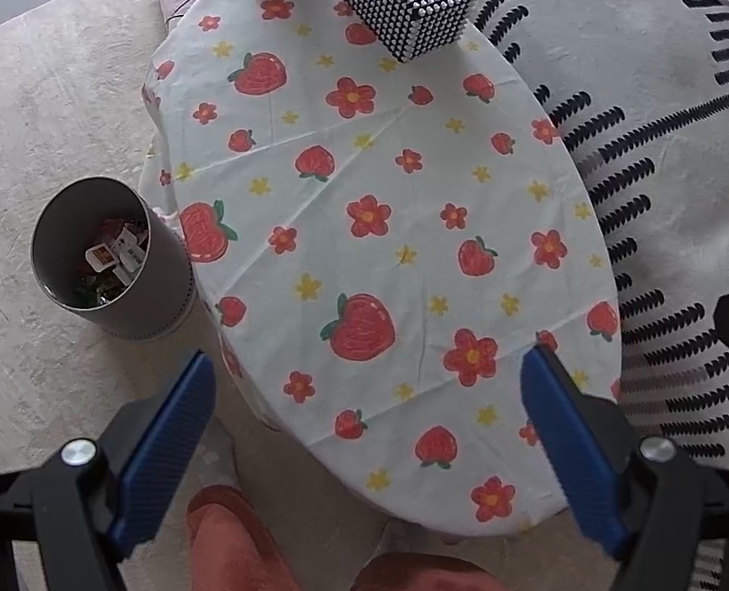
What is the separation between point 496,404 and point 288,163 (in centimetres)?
39.3

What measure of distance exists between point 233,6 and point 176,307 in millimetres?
540

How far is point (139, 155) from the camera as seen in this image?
98.2cm

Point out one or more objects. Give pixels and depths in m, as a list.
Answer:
- oval table [389,232]: 0.584 m
- striped throw [717,130]: 0.650 m
- grey round bin [113,266]: 0.754 m

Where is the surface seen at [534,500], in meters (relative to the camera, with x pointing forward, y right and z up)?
(0.530, 0.206, -0.258)

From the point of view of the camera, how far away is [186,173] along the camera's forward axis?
572 millimetres

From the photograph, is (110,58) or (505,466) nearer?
(505,466)

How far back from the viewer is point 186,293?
0.875m

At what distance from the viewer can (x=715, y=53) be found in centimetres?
68.9

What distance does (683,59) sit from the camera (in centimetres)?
66.8

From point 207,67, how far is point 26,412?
812 millimetres

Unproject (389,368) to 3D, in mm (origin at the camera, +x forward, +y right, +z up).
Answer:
(549, 29, -84)

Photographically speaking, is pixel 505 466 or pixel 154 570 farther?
pixel 154 570

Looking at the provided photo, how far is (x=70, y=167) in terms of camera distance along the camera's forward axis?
3.135 ft

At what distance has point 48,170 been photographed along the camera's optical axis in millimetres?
948

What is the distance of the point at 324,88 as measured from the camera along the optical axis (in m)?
0.620

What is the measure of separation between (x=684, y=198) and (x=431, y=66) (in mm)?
449

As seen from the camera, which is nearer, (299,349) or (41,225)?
(299,349)
